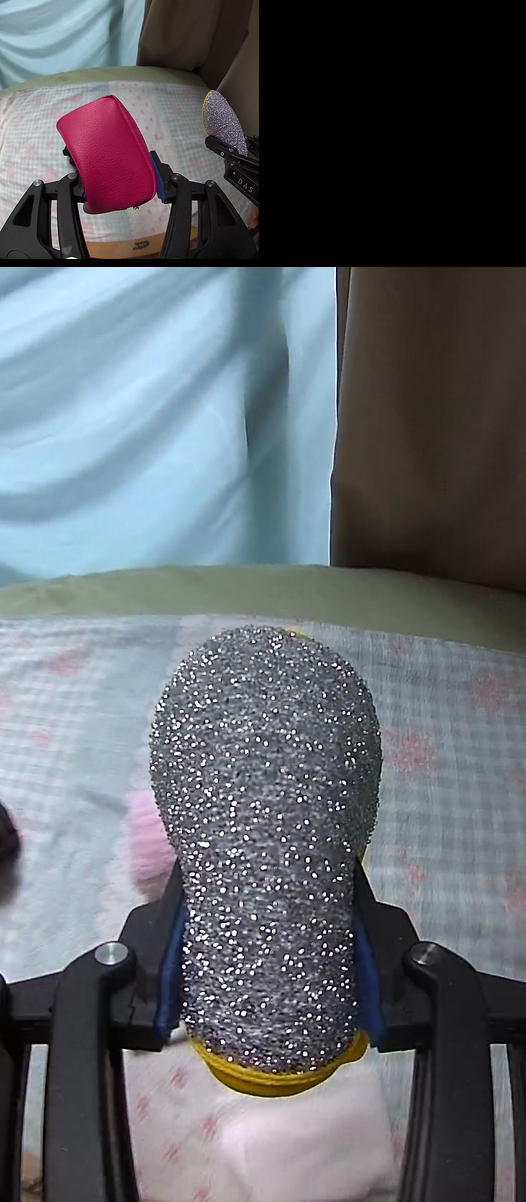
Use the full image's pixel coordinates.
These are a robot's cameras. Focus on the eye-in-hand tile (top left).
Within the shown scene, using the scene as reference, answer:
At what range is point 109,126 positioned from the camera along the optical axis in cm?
8.9

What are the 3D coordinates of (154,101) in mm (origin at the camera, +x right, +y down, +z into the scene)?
(93, -103, 439)

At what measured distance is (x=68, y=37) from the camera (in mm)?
482

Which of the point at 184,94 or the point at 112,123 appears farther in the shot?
the point at 184,94

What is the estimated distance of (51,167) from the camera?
28.7 cm

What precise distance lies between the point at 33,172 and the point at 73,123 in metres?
0.33

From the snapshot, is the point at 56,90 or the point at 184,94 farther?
the point at 184,94

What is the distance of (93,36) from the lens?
0.53m

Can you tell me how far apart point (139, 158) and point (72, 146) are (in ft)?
0.16

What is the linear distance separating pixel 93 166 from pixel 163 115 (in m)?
0.37

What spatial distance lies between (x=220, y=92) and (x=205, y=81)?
0.14 m

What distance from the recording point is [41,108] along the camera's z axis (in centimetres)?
36.6

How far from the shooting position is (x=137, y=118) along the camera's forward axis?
1.298ft

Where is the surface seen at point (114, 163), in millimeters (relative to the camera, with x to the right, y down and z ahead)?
(-10, 23, 81)

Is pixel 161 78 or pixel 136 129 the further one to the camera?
pixel 161 78

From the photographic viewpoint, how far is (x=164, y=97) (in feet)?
1.49

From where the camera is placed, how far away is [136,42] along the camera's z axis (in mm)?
597
